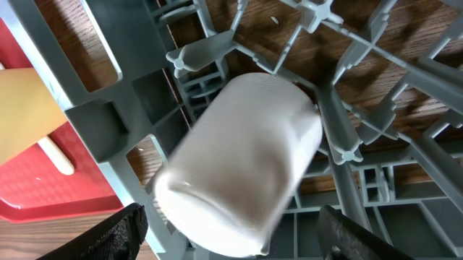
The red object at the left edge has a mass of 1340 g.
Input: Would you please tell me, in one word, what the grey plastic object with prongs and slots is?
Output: Rack
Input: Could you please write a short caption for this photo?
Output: A pale, rounded object sits in a grey rack beside a red tray.
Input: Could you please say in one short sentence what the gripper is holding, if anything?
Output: The gripper doesn't appear to be holding anything, as its dark fingers are apart.
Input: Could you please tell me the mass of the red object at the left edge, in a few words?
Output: 1340 g
